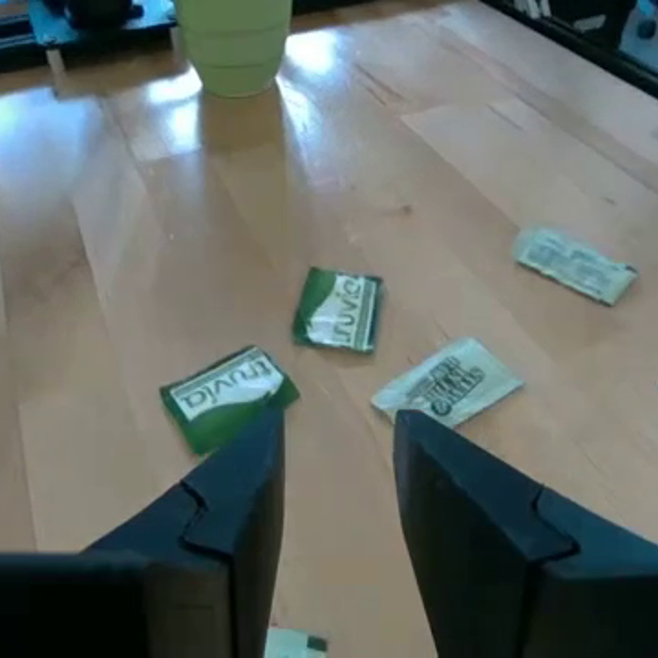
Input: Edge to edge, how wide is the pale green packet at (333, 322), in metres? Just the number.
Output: 0.040
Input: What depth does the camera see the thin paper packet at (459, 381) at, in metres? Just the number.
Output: 0.267
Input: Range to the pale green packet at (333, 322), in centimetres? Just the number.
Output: 29.4
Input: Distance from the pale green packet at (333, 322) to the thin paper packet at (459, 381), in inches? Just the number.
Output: 2.6
